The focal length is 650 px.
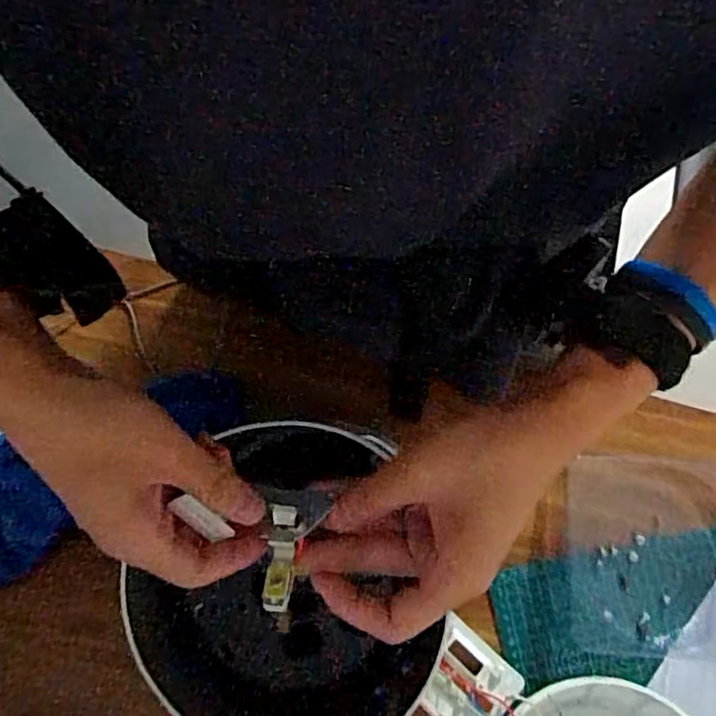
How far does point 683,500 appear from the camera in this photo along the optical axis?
2.032 ft

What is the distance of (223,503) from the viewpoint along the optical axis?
0.33 m

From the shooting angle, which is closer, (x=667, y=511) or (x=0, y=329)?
(x=0, y=329)

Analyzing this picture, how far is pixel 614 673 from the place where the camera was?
570 mm

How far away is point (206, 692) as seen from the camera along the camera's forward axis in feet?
1.37

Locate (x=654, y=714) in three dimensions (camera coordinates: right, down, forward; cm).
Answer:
(25.5, 30.7, 55.8)

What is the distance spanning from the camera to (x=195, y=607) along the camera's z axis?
432mm

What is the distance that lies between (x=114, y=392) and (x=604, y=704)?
1.636 ft

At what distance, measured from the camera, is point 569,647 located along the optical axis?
1.884 feet

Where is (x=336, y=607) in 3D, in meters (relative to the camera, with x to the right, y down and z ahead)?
(-0.011, 0.125, 0.325)

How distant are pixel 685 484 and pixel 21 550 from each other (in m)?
0.63

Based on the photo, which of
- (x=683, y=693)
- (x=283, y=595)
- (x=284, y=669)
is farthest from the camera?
(x=683, y=693)

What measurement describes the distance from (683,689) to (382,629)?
408mm

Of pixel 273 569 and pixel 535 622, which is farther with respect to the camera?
pixel 535 622

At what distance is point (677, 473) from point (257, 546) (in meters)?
0.46

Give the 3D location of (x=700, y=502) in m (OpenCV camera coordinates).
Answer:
(0.326, 0.138, 0.618)

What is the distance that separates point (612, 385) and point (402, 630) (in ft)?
0.52

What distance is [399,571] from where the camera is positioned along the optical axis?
328 mm

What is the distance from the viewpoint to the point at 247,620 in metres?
0.44

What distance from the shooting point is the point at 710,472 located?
2.070 feet

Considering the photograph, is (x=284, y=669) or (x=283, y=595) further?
(x=284, y=669)

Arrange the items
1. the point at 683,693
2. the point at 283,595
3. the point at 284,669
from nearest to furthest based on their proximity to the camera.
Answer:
the point at 283,595
the point at 284,669
the point at 683,693
